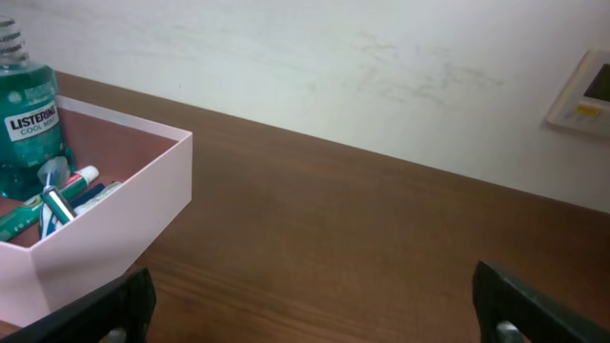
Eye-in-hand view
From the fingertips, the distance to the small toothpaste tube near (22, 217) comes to 330 mm.
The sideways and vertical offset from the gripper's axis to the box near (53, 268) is 161 mm left and 68 mm down.
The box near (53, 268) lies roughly 192 mm from the fingertips.
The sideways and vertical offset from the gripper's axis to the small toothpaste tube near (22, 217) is 267 mm left and 90 mm down.
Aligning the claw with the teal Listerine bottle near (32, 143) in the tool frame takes 274 mm left and 32 mm down.
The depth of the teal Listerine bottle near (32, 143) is 309 mm.
